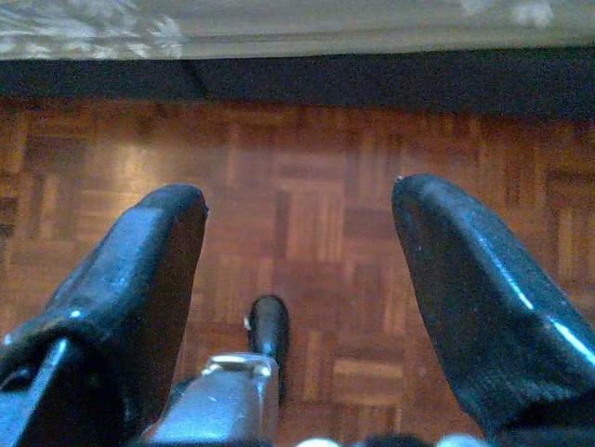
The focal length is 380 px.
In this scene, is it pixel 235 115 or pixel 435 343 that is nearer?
pixel 435 343

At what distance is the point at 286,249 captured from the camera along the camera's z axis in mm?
691

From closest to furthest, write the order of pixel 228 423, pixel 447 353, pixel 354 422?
pixel 447 353, pixel 228 423, pixel 354 422

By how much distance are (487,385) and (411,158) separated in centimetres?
67.4

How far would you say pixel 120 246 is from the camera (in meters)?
0.065

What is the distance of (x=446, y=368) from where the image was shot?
7.5cm

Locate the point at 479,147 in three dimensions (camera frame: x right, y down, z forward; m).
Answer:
(0.343, -0.136, 0.699)

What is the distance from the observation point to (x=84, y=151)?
0.715 m

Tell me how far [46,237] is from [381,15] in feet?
2.268

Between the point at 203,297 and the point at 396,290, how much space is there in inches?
13.90

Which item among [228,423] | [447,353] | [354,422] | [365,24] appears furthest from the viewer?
[354,422]

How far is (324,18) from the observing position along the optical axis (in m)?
0.462

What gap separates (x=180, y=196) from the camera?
0.281 ft

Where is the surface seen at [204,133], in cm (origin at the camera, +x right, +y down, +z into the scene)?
(-17.0, -16.3, 70.5)

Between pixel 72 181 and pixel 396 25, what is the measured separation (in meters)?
0.625

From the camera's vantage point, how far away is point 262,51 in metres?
0.558

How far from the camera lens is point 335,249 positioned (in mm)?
686

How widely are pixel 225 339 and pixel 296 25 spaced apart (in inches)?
20.77

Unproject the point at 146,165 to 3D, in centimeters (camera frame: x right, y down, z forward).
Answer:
(-28.1, -10.4, 70.8)

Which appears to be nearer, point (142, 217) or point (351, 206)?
point (142, 217)

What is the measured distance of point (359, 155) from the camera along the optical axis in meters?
0.698

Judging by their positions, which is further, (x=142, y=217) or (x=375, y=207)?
(x=375, y=207)
